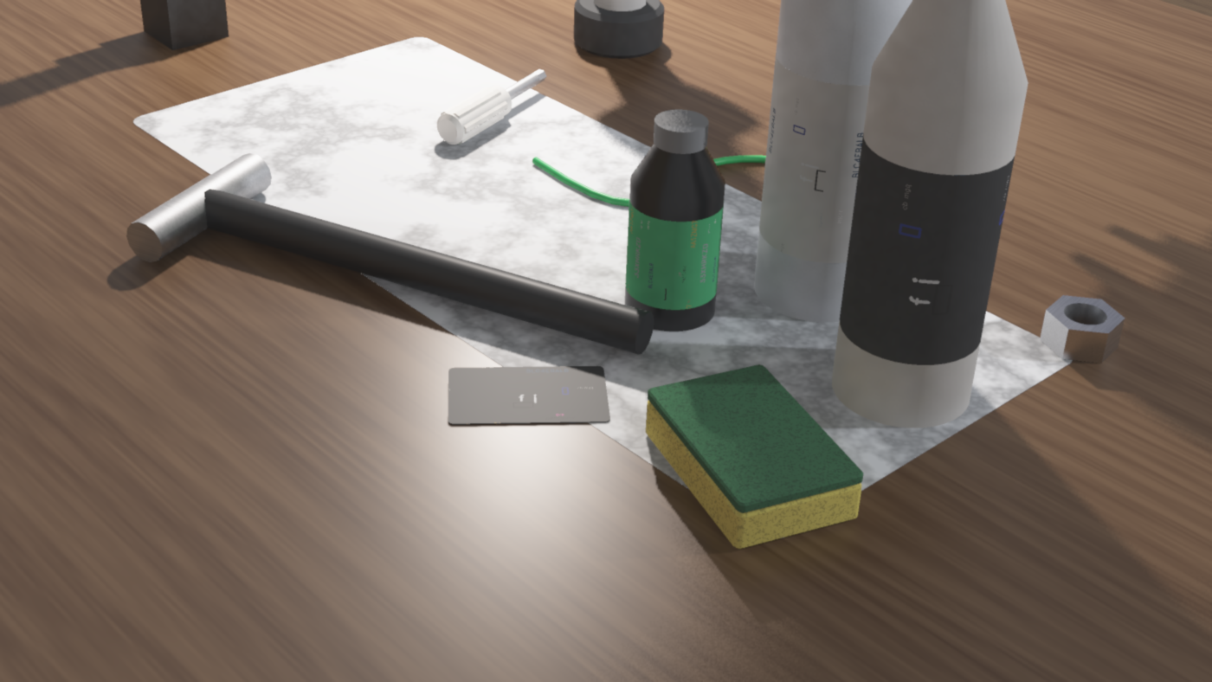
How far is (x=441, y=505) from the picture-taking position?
80.4cm

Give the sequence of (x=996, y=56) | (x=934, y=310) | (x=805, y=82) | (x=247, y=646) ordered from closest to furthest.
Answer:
1. (x=247, y=646)
2. (x=996, y=56)
3. (x=934, y=310)
4. (x=805, y=82)

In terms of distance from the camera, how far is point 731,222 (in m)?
1.065

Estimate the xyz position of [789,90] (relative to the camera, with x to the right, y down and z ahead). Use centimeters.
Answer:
(10.1, -13.8, 90.3)

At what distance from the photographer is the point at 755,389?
2.785ft

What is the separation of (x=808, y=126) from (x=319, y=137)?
0.401m

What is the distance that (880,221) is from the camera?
0.822 meters

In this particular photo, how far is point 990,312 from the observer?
98.0 centimetres

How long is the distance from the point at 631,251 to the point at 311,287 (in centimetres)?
19.5

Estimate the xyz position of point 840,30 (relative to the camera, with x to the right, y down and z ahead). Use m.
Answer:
(0.124, -0.164, 0.868)

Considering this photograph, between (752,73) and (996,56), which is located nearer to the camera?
(996,56)

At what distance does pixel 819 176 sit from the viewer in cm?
91.4

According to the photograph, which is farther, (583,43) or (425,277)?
(583,43)

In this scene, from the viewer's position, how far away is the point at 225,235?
1.028 metres

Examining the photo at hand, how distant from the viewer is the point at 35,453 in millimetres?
829

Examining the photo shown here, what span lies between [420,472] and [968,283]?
0.294 metres

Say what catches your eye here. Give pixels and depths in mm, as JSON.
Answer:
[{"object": "nut", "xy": [1082, 329], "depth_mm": 927}, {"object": "screwdriver", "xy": [482, 110], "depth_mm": 1155}]

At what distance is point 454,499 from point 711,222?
8.89 inches
